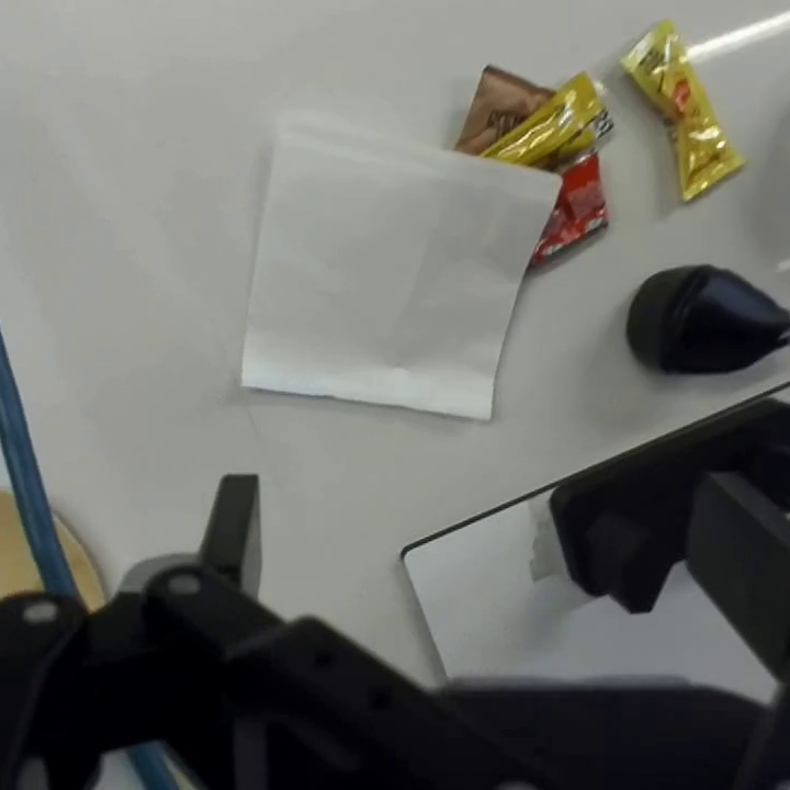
* **width across the white napkin (cm):** 12.0
